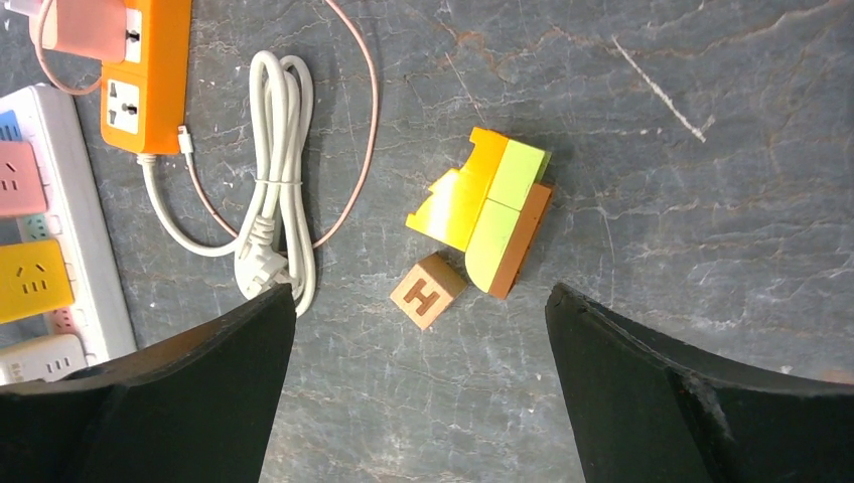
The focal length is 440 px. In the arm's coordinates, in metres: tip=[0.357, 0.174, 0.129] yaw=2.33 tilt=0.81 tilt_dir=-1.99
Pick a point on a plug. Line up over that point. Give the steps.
Plug: at (22, 193)
Going straight down, the gripper lands at: (483, 250)
Error right in the image ≈ -0.381 m
Error up in the image ≈ 0.024 m
Image right, in the arm's axes = (cos(yaw), sin(yaw)) = (cos(2.33), sin(2.33)) = (-0.688, 0.725)
Image up, in the arm's axes = (-sin(yaw), cos(yaw)) = (-0.725, -0.688)
Move = error right × image right + error up × image up = -0.381 × (-0.688, 0.725) + 0.024 × (-0.725, -0.688) = (0.245, -0.293) m
Target = tip + move = (0.357, 0.174) + (0.245, -0.293) = (0.602, -0.119) m
Length of the move = √(0.245² + (-0.293)²) = 0.382 m
Already lined up (within 0.02 m)? 0.382 ≥ 0.02, so no
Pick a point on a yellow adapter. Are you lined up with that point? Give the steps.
Yellow adapter: at (36, 294)
Going straight down, the gripper lands at: (483, 250)
Error right in the image ≈ -0.371 m
Error up in the image ≈ -0.058 m
Image right, in the arm's axes = (cos(yaw), sin(yaw)) = (cos(2.33), sin(2.33)) = (-0.688, 0.725)
Image up, in the arm's axes = (-sin(yaw), cos(yaw)) = (-0.725, -0.688)
Move = error right × image right + error up × image up = -0.371 × (-0.688, 0.725) + (-0.058) × (-0.725, -0.688) = (0.297, -0.229) m
Target = tip + move = (0.357, 0.174) + (0.297, -0.229) = (0.654, -0.055) m
Length of the move = √(0.297² + (-0.229)²) = 0.375 m
Lined up (within 0.02 m)? 0.375 ≥ 0.02, so no
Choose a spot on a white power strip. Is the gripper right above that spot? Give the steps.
White power strip: at (39, 121)
Going straight down, the gripper lands at: (483, 250)
Error right in the image ≈ -0.374 m
Error up in the image ≈ 0.083 m
Image right, in the arm's axes = (cos(yaw), sin(yaw)) = (cos(2.33), sin(2.33)) = (-0.688, 0.725)
Image up, in the arm's axes = (-sin(yaw), cos(yaw)) = (-0.725, -0.688)
Move = error right × image right + error up × image up = -0.374 × (-0.688, 0.725) + 0.083 × (-0.725, -0.688) = (0.197, -0.328) m
Target = tip + move = (0.357, 0.174) + (0.197, -0.328) = (0.554, -0.154) m
Length of the move = √(0.197² + (-0.328)²) = 0.383 m
Lined up (within 0.02 m)? 0.383 ≥ 0.02, so no
